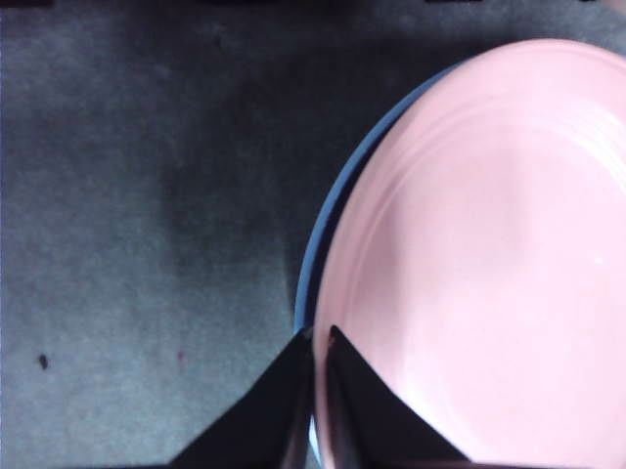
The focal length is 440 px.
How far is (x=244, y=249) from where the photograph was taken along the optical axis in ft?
0.52

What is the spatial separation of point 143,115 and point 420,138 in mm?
94

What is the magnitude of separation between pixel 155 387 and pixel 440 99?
138mm

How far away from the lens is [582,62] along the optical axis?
0.16 m

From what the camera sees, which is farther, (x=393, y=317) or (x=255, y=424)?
(x=393, y=317)

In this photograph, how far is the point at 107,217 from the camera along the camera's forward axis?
0.15 m

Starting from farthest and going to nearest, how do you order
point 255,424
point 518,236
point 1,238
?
point 518,236
point 1,238
point 255,424

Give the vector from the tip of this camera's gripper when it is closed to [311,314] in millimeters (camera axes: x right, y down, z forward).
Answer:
(-4, -6, 9)

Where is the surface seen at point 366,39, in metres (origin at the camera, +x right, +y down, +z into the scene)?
(0.017, -0.073, 0.165)

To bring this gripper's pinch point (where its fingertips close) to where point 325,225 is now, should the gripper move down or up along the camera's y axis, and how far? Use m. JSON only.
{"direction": "up", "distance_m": 0.033}

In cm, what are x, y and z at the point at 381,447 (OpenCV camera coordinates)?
(1.0, 3.3, 7.0)

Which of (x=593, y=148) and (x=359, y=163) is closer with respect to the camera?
(x=359, y=163)

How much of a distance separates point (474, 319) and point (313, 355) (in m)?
0.09

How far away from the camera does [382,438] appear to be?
7.2 centimetres

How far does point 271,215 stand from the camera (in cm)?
16.0

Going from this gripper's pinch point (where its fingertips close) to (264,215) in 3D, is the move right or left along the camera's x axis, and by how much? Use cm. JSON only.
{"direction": "left", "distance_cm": 2.1}

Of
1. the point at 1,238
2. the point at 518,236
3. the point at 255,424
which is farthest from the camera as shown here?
the point at 518,236

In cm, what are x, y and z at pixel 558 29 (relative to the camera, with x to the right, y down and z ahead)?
(9.9, -8.6, 18.6)

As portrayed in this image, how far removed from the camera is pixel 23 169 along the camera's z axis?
5.58 inches

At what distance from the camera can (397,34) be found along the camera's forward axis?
0.552 ft

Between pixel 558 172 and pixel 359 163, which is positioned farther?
pixel 558 172

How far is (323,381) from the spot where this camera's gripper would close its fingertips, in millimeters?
19

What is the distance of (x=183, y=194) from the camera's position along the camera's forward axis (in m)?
0.15

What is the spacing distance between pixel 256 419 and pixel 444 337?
0.354 feet

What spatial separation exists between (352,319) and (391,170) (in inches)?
2.11

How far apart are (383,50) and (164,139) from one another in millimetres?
86

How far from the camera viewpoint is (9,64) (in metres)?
0.14
